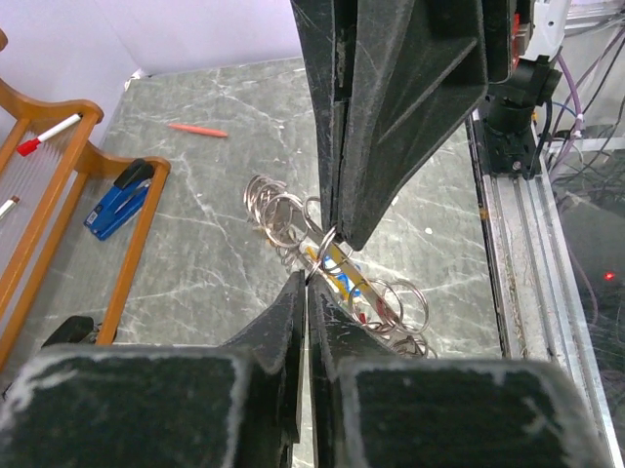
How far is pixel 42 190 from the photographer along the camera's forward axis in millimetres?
527

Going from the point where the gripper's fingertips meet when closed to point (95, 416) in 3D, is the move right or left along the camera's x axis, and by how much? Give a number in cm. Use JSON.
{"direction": "left", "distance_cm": 1.9}

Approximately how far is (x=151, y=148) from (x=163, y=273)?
0.287m

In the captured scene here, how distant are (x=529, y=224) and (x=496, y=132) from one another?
0.160 metres

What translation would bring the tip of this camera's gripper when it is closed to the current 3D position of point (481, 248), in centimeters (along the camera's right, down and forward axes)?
(23.1, -0.3, 37.0)

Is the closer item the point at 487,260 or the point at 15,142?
the point at 487,260

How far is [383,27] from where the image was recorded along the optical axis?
0.333ft

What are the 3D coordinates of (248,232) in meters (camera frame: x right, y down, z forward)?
(-0.100, -0.006, 0.607)

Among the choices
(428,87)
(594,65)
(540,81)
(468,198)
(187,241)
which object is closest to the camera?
(428,87)

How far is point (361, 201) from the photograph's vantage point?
125mm

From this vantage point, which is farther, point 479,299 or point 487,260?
point 487,260

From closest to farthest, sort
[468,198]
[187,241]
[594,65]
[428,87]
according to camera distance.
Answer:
[428,87] → [468,198] → [187,241] → [594,65]

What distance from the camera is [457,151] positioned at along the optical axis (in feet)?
1.982

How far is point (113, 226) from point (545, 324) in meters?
0.662

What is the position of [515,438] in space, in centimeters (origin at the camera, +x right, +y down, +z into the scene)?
(1.6, 1.6, 3.0)

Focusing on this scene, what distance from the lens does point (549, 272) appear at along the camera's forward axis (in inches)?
19.08

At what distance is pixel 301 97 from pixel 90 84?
441 mm

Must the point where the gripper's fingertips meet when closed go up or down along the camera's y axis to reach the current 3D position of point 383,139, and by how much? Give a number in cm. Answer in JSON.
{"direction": "up", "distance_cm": 5.0}

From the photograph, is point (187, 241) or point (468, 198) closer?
point (468, 198)

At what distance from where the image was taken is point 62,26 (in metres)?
0.713

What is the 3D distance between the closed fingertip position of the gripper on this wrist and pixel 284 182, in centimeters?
50.6

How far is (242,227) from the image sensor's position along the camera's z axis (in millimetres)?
614

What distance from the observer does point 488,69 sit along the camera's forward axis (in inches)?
5.47

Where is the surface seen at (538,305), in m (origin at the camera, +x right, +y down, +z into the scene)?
(0.282, 0.086, 0.471)

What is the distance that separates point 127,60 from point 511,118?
2.705 feet

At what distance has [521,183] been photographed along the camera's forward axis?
553 mm

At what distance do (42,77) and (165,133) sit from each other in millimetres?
222
